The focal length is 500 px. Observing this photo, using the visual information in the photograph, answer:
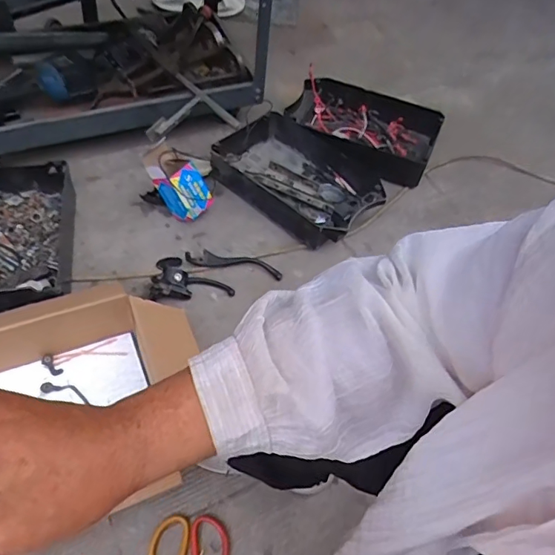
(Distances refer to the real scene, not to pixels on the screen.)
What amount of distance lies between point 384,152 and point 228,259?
448 millimetres

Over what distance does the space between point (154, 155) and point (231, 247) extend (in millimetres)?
244

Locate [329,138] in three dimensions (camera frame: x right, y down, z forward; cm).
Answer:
(12.0, -32.3, 116.0)

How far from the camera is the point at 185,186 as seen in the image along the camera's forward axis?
1019 millimetres

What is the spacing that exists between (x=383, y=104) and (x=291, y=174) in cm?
35.5

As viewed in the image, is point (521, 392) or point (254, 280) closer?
point (521, 392)

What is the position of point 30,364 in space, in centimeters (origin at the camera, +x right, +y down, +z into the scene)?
(-41.3, 14.6, 83.6)

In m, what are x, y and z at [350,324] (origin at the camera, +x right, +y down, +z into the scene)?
(0.045, 0.029, 0.309)

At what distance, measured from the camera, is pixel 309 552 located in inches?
28.20

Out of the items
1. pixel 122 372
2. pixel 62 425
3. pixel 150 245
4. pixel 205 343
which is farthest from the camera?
pixel 150 245

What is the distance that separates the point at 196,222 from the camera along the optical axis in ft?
3.571

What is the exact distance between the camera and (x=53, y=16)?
53.59 inches

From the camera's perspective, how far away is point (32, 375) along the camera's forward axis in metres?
0.824

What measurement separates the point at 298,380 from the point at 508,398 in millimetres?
111

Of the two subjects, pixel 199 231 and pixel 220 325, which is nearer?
pixel 220 325

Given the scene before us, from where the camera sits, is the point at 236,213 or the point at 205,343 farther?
the point at 236,213

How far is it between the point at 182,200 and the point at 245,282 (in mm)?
210

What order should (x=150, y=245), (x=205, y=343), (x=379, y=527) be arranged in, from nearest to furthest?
1. (x=379, y=527)
2. (x=205, y=343)
3. (x=150, y=245)

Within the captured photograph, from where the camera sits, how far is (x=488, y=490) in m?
0.274

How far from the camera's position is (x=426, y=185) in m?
1.261

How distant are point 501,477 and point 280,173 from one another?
989 millimetres

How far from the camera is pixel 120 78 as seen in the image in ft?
3.931

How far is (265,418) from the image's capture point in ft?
0.940
